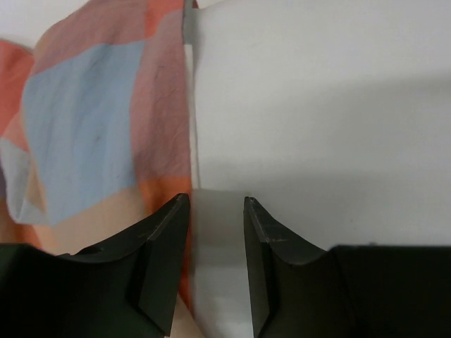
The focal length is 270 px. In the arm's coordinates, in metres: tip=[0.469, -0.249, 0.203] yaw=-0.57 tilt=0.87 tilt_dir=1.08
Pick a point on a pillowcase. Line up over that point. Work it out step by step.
Pillowcase: pixel (91, 120)
Where the gripper would land: (216, 200)
Gap right in the image ≈ -0.079 m
Gap up in the image ≈ 0.047 m
Image right, in the arm's axes = (cos(yaw), sin(yaw)) = (cos(-0.57), sin(-0.57)) = (0.842, -0.540)
Image up, in the arm's axes = (-sin(yaw), cos(yaw)) = (0.540, 0.842)
Move = gap right × image right + gap up × image up = -0.079 × (0.842, -0.540) + 0.047 × (0.540, 0.842) = (-0.041, 0.082) m
Goal = tip + move = (0.469, -0.249) + (-0.041, 0.082) = (0.428, -0.167) m
Distance to move = √((-0.041)² + 0.082²) = 0.092 m
Lined up before moving (within 0.02 m)? 0.092 ≥ 0.02, so no
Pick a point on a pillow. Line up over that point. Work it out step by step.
Pillow: pixel (318, 105)
Where the gripper would land: (216, 200)
Gap right in the image ≈ 0.055 m
Gap up in the image ≈ 0.052 m
Image right, in the arm's axes = (cos(yaw), sin(yaw)) = (cos(-0.57), sin(-0.57)) = (0.842, -0.540)
Image up, in the arm's axes = (-sin(yaw), cos(yaw)) = (0.540, 0.842)
Move = gap right × image right + gap up × image up = 0.055 × (0.842, -0.540) + 0.052 × (0.540, 0.842) = (0.074, 0.014) m
Goal = tip + move = (0.469, -0.249) + (0.074, 0.014) = (0.543, -0.235) m
Distance to move = √(0.074² + 0.014²) = 0.075 m
Lined up before moving (within 0.02 m)? 0.075 ≥ 0.02, so no
